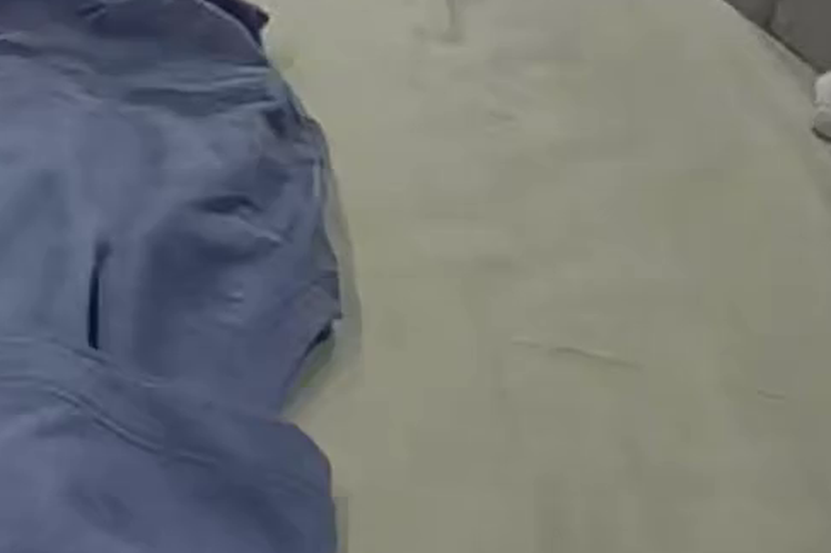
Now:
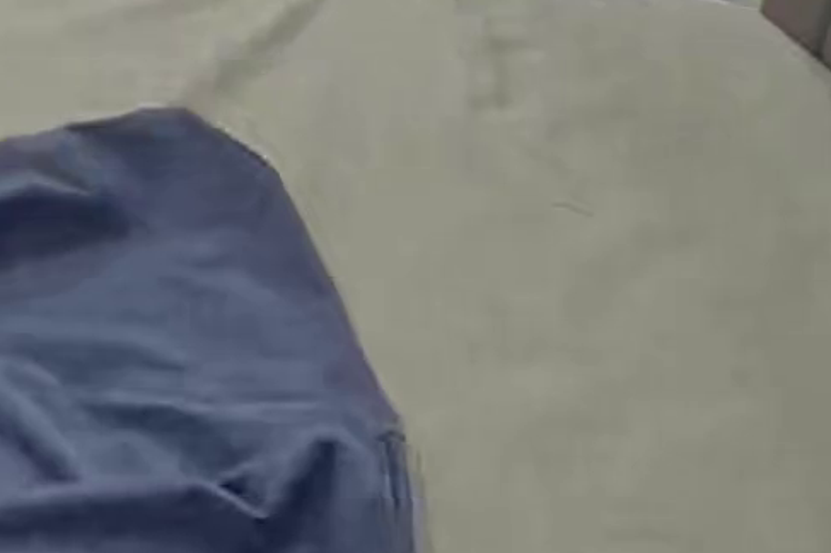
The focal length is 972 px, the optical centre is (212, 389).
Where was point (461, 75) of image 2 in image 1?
[415, 19]
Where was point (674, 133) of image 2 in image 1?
[615, 75]
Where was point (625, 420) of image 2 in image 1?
[546, 272]
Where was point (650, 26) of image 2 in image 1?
out of view
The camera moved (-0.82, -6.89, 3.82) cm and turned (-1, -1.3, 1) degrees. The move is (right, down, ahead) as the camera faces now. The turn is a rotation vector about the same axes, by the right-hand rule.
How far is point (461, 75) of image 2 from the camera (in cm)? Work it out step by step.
Match in image 1: (415, 19)
Lens distortion: too large to triangulate
Depth by eye: about 58.2 cm
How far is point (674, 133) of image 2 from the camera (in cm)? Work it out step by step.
Match in image 1: (615, 75)
Lens distortion: too large to triangulate
Depth by eye: about 56.9 cm
